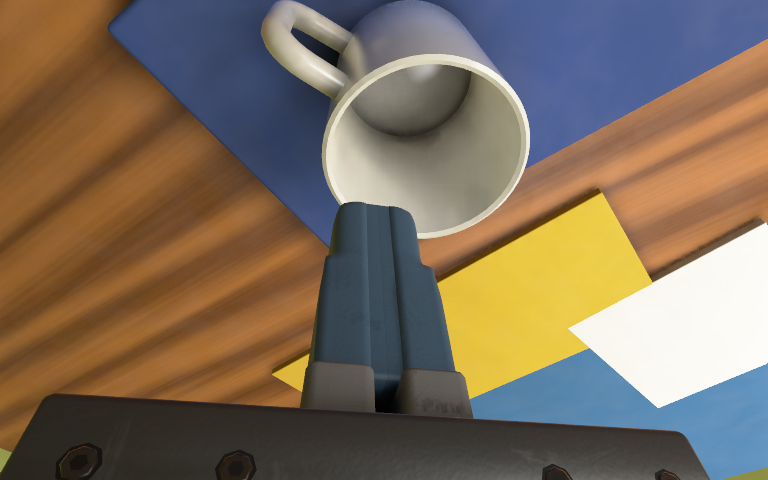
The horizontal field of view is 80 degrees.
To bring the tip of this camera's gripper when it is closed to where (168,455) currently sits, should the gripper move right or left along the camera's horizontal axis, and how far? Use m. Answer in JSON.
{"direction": "left", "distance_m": 0.021}

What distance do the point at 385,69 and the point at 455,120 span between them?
0.365 feet

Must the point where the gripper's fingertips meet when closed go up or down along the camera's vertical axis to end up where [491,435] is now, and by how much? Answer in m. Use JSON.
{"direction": "down", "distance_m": 0.024}

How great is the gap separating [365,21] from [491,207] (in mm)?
111

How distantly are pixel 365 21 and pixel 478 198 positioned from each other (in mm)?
103

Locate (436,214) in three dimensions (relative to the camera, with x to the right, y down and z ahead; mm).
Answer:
(25, -12, 220)

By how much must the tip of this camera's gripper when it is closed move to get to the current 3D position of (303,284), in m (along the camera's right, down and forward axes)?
(-0.064, 0.034, 0.269)

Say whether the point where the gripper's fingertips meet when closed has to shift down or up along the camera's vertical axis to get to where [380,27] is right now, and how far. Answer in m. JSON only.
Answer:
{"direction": "up", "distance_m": 0.098}

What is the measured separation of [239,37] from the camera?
0.796 feet

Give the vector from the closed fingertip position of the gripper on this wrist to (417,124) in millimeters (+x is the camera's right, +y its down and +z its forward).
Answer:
(25, -73, 142)

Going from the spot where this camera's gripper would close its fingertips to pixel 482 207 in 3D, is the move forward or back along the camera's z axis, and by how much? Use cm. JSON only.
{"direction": "forward", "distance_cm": 7.6}

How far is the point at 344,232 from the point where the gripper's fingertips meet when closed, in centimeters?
2.5

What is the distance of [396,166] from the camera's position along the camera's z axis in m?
0.252

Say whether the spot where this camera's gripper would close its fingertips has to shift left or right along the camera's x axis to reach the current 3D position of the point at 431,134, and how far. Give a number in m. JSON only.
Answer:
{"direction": "right", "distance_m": 0.034}

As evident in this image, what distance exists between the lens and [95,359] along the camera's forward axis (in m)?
0.453

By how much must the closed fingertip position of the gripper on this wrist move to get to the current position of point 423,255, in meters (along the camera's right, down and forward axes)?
(0.039, 0.008, 0.253)

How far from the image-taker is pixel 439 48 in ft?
0.542

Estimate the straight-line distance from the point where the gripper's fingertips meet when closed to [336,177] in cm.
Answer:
7.3

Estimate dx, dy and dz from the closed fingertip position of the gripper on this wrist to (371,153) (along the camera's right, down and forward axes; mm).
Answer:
(-1, -52, 119)

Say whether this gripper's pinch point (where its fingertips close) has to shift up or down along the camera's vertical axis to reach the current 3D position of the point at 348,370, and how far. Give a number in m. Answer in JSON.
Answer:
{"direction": "down", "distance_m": 0.017}
